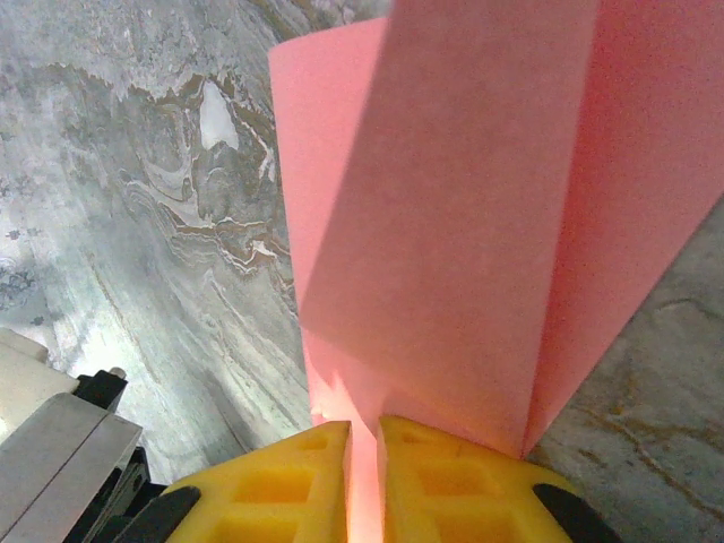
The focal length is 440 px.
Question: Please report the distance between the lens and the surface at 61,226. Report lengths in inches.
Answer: 13.5

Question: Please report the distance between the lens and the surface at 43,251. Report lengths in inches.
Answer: 18.2

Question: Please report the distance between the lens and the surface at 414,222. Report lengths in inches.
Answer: 2.9

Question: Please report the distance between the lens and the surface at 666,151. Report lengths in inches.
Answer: 1.9

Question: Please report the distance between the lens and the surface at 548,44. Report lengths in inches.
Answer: 2.1

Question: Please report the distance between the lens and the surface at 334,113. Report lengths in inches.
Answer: 3.2

